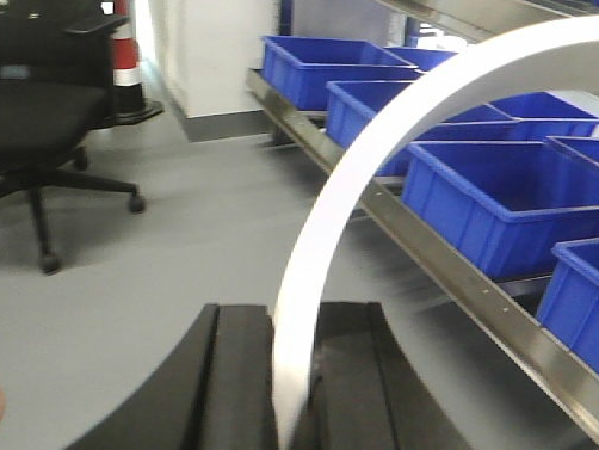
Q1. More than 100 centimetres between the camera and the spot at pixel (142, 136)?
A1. yes

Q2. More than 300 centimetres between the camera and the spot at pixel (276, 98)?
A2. no

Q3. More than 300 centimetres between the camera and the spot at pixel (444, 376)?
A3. no

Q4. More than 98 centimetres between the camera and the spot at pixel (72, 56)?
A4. yes

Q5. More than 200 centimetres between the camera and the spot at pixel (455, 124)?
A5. no

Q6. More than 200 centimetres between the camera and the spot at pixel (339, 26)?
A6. yes

